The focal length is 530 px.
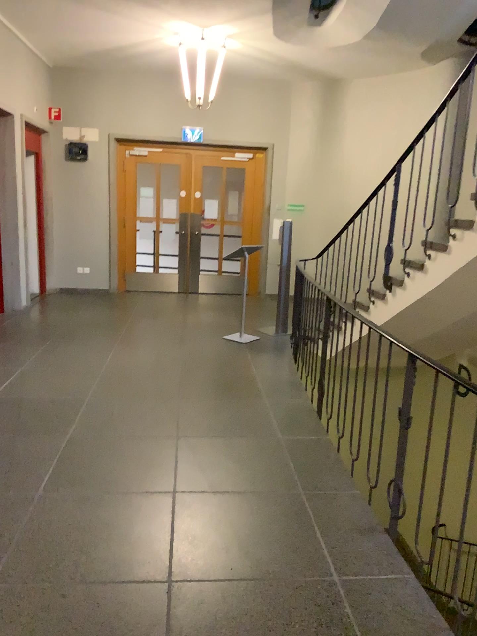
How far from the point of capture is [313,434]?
11.6ft

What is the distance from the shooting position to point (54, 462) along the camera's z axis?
2961 mm

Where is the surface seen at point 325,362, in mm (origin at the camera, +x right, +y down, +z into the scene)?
(648, 381, 3887)

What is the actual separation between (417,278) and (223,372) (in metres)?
1.80

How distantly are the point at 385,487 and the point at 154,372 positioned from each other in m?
2.44

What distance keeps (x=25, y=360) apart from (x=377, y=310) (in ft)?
10.2

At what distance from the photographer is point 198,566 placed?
2.19 meters

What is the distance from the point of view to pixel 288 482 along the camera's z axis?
2.90 metres

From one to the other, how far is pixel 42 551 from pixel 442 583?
1.63 m

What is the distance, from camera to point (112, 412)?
368 centimetres

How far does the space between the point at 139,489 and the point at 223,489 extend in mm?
440

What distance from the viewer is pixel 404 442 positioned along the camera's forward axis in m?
2.38

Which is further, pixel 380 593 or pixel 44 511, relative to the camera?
pixel 44 511

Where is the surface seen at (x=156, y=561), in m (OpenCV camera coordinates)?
(-0.34, 1.05, 2.20)

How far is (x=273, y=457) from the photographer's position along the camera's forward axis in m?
3.19

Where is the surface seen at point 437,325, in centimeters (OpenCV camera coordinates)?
(164, 12, 432)

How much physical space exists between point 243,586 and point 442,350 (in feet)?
9.93

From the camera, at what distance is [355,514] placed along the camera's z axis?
2.62 m

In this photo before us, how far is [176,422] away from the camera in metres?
3.59
